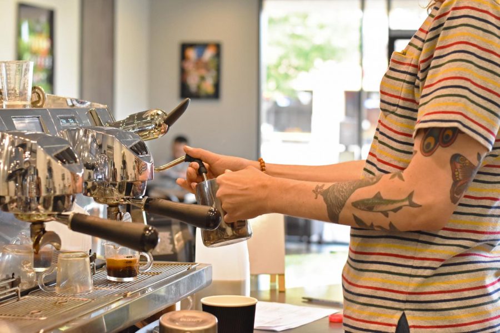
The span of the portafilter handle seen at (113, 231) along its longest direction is 0.14 metres.
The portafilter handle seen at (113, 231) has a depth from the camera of 1.36 metres.
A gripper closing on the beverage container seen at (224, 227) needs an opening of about 0.07 metres.
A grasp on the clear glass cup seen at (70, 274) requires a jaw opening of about 0.09 metres.
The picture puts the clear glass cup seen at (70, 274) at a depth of 1.58 metres.
